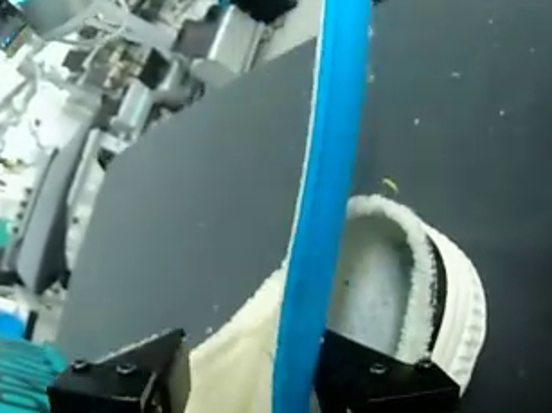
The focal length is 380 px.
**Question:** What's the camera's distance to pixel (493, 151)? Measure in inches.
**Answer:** about 6 in

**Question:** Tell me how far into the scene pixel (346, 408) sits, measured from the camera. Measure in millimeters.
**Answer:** about 70 mm

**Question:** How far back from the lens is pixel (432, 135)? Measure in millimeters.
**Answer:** about 181 mm

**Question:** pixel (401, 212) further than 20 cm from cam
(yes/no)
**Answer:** no

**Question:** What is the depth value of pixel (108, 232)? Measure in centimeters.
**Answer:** about 51 cm

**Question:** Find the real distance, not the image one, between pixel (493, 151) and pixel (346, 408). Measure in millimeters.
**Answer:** about 135 mm

